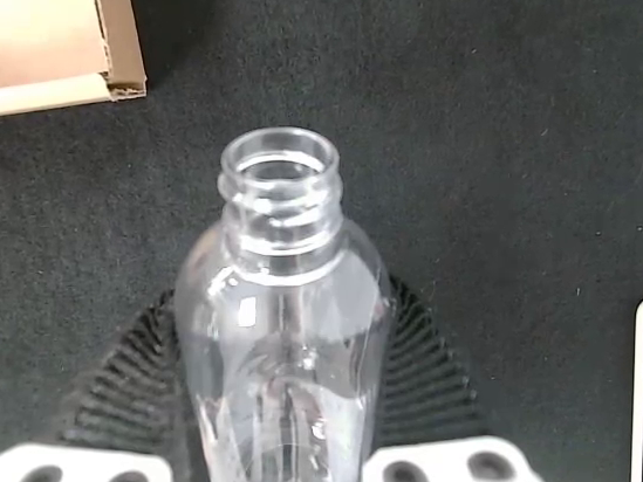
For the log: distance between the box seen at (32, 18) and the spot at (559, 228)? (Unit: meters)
Roughly 0.219 metres.
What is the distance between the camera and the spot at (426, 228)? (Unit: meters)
Roughly 0.222 metres.
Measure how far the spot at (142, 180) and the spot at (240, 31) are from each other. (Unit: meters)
Roughly 0.068 metres.
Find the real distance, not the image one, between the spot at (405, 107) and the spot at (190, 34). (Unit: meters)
Roughly 0.085 metres.
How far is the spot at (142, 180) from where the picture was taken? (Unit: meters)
Roughly 0.205 metres.
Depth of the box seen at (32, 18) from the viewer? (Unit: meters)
Roughly 0.182 metres.
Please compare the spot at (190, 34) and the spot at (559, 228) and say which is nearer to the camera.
The spot at (190, 34).
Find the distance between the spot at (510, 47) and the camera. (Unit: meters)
Roughly 0.204 metres.
